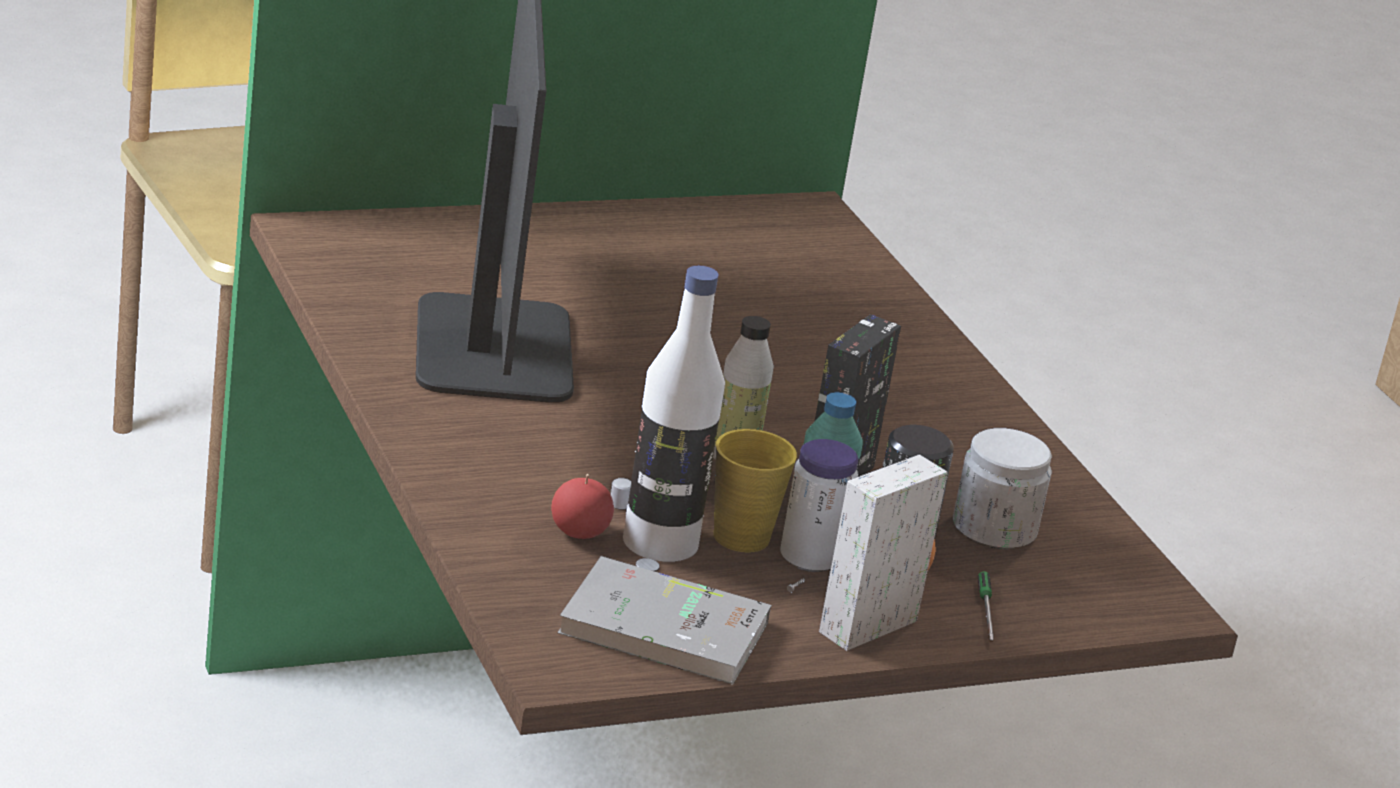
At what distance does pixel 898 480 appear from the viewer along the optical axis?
2.84 m

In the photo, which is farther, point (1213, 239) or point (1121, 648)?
point (1213, 239)

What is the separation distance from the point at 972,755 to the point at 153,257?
166.9 cm

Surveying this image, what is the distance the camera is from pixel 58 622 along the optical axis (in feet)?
12.76

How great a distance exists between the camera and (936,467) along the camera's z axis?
2873mm

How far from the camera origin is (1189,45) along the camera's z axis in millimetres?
6313

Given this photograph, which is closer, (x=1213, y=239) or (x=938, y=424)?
(x=938, y=424)

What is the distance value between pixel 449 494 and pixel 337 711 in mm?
848

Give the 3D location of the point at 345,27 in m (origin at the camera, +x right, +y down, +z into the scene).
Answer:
(-0.406, -0.419, 3.456)

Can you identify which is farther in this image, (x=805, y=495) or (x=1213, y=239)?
(x=1213, y=239)

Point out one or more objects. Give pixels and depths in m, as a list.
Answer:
- cup [750, 487]: 2.972 m
- monitor [475, 318]: 3.268 m

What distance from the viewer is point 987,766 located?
3898 millimetres

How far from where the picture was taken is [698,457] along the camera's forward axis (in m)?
2.93

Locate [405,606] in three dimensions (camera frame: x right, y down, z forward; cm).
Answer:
(-38.0, 27.4, 389.4)

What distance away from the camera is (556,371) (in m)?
3.27

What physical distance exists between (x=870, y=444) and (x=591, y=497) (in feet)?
1.16

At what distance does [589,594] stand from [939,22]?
11.613 ft

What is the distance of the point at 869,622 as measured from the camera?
9.485 feet
